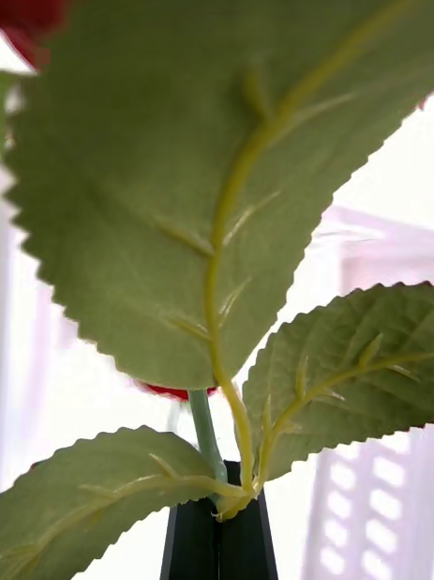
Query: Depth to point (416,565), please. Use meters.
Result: 0.253 m
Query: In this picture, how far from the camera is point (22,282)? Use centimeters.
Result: 21.6 cm
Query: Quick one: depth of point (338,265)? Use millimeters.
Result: 316 mm
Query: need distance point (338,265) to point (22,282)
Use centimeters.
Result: 24.2 cm
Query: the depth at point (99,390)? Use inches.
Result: 9.4 in
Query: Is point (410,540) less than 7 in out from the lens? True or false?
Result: False
